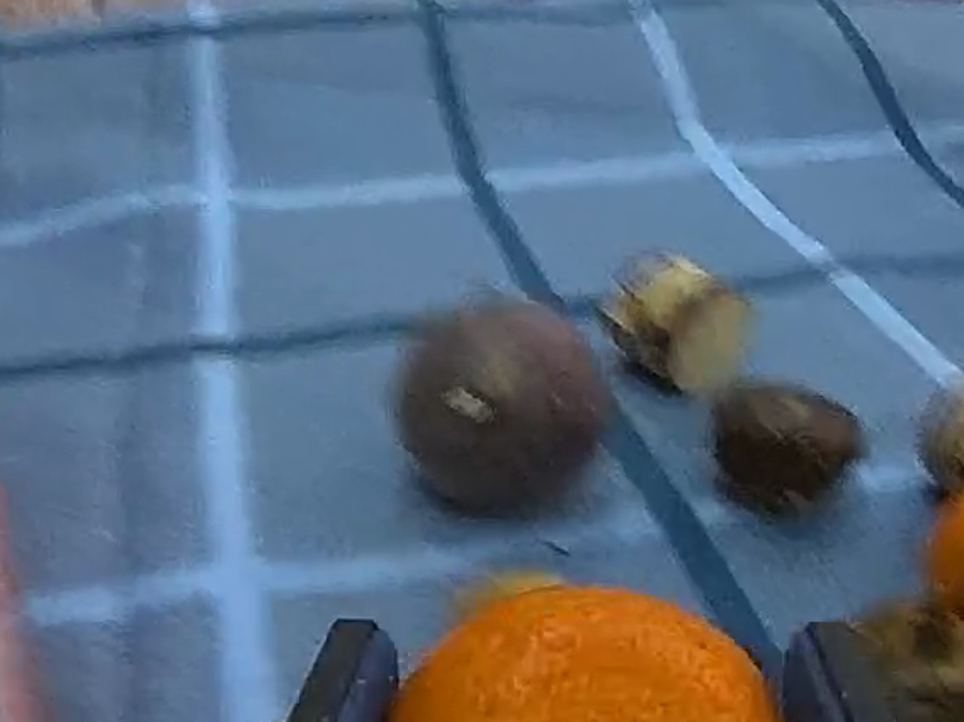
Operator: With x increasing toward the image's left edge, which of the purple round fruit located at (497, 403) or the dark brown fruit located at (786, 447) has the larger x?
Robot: The purple round fruit.
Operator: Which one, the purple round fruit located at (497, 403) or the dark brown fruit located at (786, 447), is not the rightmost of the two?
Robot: The purple round fruit.
